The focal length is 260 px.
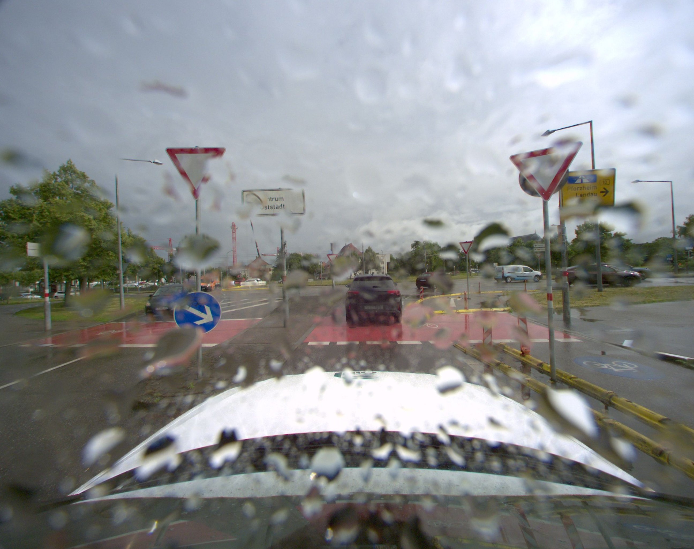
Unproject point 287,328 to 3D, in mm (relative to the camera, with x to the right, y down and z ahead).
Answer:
(-1867, 1607, 7567)

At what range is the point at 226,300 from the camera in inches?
154

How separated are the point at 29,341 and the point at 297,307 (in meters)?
8.74

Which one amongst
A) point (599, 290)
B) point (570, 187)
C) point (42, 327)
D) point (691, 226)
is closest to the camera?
point (570, 187)

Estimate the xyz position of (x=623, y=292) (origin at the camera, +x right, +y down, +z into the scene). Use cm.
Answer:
(1418, 100, 1357)

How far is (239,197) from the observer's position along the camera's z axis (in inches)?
157

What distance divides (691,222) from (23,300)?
123 metres

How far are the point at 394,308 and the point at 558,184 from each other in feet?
16.1

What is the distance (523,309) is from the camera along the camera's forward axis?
9.89 m

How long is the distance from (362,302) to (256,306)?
4220mm

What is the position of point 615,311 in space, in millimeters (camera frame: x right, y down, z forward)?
(8813, 1275, 8666)

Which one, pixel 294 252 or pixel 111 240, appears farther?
pixel 111 240

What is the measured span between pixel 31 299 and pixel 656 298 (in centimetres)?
6727

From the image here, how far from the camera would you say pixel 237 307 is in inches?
149

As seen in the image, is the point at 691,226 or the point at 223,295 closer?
the point at 223,295

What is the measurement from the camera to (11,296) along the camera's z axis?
41803 millimetres

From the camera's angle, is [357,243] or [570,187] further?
[357,243]

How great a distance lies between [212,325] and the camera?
371 centimetres

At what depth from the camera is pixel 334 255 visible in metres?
18.3

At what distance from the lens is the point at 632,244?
44655 millimetres

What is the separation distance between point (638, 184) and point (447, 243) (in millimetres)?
8489

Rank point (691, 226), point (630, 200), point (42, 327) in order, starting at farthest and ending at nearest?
point (691, 226), point (42, 327), point (630, 200)

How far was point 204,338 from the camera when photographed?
379cm
